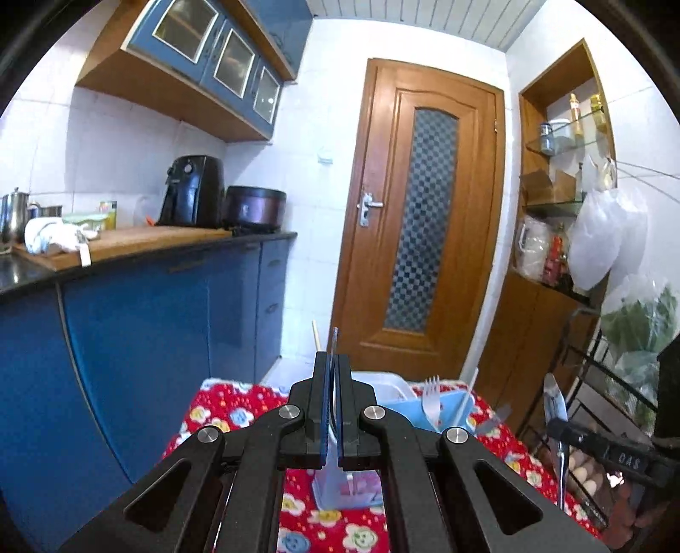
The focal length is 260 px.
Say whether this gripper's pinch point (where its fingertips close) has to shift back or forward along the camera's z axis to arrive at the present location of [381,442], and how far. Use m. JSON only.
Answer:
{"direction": "back", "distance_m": 0.062}

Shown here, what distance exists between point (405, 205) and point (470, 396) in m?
1.185

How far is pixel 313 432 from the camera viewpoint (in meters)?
0.072

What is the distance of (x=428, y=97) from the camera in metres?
1.117

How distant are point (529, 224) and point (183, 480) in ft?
4.680

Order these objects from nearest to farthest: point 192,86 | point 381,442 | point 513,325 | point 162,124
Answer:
point 381,442, point 192,86, point 162,124, point 513,325

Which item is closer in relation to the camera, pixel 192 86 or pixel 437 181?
pixel 192 86

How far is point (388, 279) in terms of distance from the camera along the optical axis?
1.402 meters

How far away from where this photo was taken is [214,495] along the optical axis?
0.049 meters

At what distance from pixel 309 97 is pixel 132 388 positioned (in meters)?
1.588

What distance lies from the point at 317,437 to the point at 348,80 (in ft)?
5.516

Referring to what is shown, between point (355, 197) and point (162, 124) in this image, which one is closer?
point (162, 124)

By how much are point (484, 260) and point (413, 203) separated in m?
0.517

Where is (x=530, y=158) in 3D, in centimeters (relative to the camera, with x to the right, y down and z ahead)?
(105.8, -72.0, 98.8)

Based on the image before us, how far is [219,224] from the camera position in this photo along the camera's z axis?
0.960m

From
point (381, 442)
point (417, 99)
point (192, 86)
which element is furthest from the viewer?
point (417, 99)

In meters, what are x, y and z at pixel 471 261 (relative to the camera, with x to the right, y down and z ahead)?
(0.759, -0.169, 1.322)

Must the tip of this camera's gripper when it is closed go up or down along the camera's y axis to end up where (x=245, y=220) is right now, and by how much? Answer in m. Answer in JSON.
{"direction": "up", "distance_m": 0.359}

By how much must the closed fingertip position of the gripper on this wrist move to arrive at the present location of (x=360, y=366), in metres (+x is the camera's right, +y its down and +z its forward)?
(0.152, 0.415, 1.408)

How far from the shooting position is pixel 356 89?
1.176 meters

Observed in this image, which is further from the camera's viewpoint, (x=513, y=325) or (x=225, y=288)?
(x=513, y=325)

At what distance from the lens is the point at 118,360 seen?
38.3 cm

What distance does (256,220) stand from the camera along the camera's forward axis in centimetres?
113.5

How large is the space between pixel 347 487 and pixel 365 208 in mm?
1283

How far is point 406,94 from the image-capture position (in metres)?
1.130

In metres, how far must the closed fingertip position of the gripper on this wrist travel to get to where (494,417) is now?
0.259

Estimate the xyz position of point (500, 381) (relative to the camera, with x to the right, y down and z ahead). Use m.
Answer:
(0.802, 0.437, 1.042)
